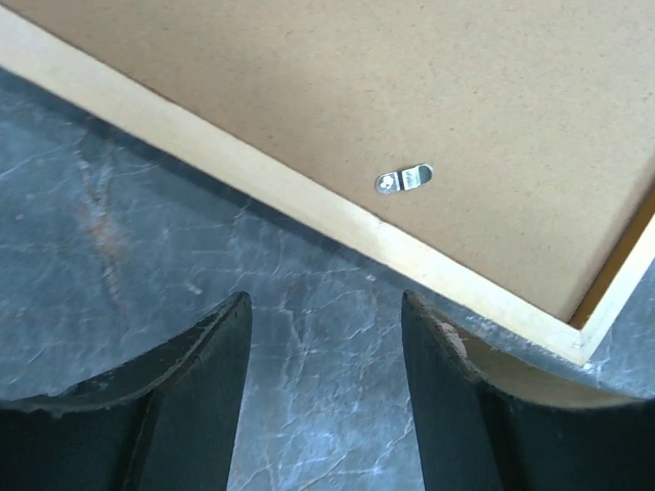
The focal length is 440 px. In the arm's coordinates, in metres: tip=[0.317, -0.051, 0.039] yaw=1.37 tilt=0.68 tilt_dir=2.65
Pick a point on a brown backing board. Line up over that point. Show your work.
Brown backing board: at (512, 92)
Spot straight below the gripper: (307, 274)
Offset right in the picture ≈ 0.081 m
Offset up in the picture ≈ 0.072 m
Picture right, in the arm's axes = (cos(yaw), sin(yaw)) = (cos(1.37), sin(1.37)) = (0.199, 0.980)
Picture up, in the arm's axes = (-sin(yaw), cos(yaw)) = (-0.980, 0.199)
Move = offset right × picture right + offset up × picture up = 0.081 × (0.199, 0.980) + 0.072 × (-0.980, 0.199) = (-0.054, 0.094) m
Goal = tip + move = (0.317, -0.051) + (-0.054, 0.094) = (0.263, 0.043) m
Length of the move = √((-0.054)² + 0.094²) = 0.108 m
Lined up to begin with (within 0.02 m)? 0.108 ≥ 0.02, so no
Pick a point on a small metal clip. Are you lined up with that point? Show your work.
Small metal clip: at (405, 179)
Spot straight below the gripper: (307, 274)
Offset right in the picture ≈ 0.037 m
Offset up in the picture ≈ 0.039 m
Picture right, in the arm's axes = (cos(yaw), sin(yaw)) = (cos(1.37), sin(1.37)) = (0.199, 0.980)
Picture up, in the arm's axes = (-sin(yaw), cos(yaw)) = (-0.980, 0.199)
Move = offset right × picture right + offset up × picture up = 0.037 × (0.199, 0.980) + 0.039 × (-0.980, 0.199) = (-0.031, 0.044) m
Goal = tip + move = (0.317, -0.051) + (-0.031, 0.044) = (0.286, -0.007) m
Length of the move = √((-0.031)² + 0.044²) = 0.054 m
Lined up (within 0.02 m)? 0.054 ≥ 0.02, so no
